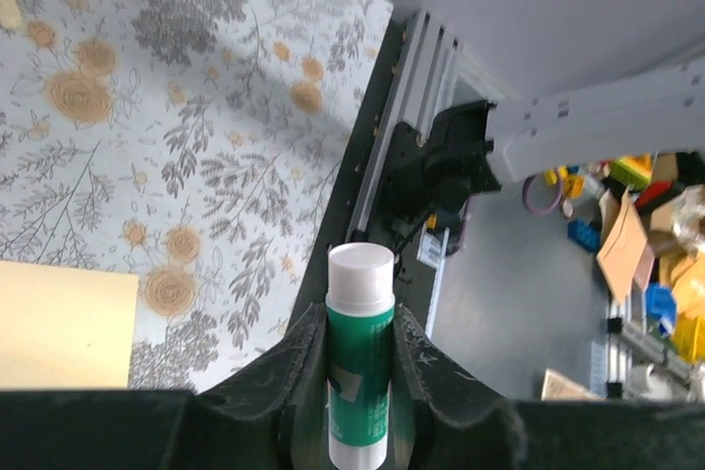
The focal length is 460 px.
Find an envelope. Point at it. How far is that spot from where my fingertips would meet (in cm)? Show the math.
Where the fingertips would meet: at (358, 316), depth ≈ 14.9 cm
Envelope: at (50, 314), depth ≈ 31.9 cm
Forward = object depth − fingertip depth = 31.9 − 14.9 = 17.0 cm
Right of the fingertips ≈ -22.1 cm
Down from the fingertips ≈ 2.1 cm
Distance = √(forward² + right² + down²) = √(17.0² + (-22.1)² + 2.1²) = 28.0 cm
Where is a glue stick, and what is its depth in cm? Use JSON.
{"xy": [361, 261], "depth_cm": 12.1}
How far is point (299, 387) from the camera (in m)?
0.083
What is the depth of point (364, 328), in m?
0.123
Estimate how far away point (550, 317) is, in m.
0.674
